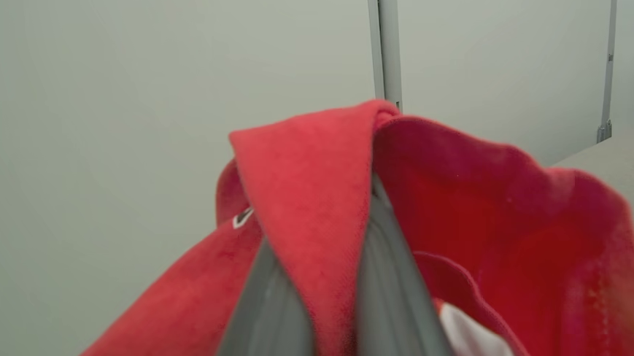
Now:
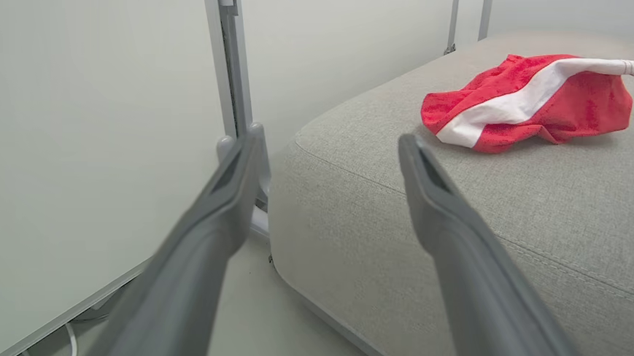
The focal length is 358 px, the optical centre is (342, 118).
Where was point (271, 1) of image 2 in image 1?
[427, 101]
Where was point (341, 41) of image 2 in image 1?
[486, 128]
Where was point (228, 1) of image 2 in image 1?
[395, 106]
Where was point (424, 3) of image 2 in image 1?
[573, 84]
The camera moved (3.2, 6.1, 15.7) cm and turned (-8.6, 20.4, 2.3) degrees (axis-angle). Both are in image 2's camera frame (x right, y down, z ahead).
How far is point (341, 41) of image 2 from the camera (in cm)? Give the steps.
Match in image 1: (486, 128)
Lens distortion: small
Without the rotation = (486, 128) rotated by (8.6, -20.4, -2.3) degrees = (351, 72)
Shift in y = 72 - 41 = 31 px
Pixels from centre = 72 - 118 = -46 px
Depth = (focal length × move down - pixels from centre × move ahead) / shift = (358 × 6.1 - (-46) × 15.7) / 31 = (2183.8 - (-722.2)) / 31 = 2906 / 31 = 93.7 cm
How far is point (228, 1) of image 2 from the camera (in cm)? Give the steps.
Match in image 1: (395, 106)
Lens distortion: small
Without the rotation = (395, 106) rotated by (8.6, -20.4, -2.3) degrees = (264, 51)
Shift in y = 51 - 1 = 50 px
Pixels from centre = 51 - 118 = -67 px
Depth = (focal length × move down - pixels from centre × move ahead) / shift = (358 × 6.1 - (-67) × 15.7) / 50 = (2183.8 - (-1051.9)) / 50 = 3235.7 / 50 = 64.7 cm
